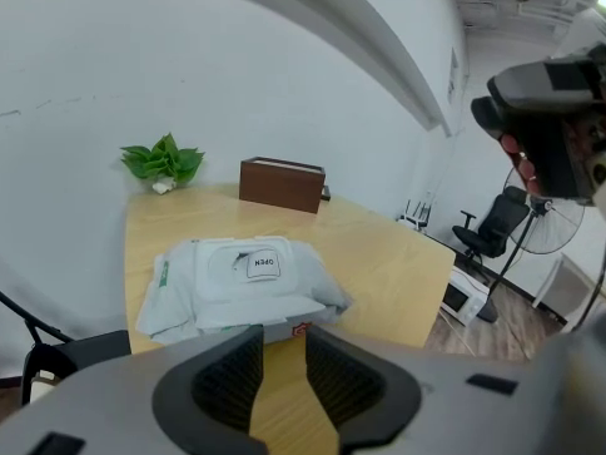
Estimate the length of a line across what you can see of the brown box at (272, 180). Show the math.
Actual size ≈ 19.7 cm
Edge pixels: (241, 175), (321, 190)
Apparent size = √((321 − 241)² + (190 − 175)²) = 81 px
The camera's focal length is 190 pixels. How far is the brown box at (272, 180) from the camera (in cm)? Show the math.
Depth = focal length × actual size / apparent size = 190 × 19.7 / 81 = 46.2 cm
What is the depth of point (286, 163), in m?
0.538
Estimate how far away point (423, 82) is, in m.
0.885
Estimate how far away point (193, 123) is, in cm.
45.6
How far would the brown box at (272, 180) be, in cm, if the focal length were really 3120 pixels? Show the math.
Depth = focal length × actual size / apparent size = 3120 × 19.7 / 81 = 758.8 cm
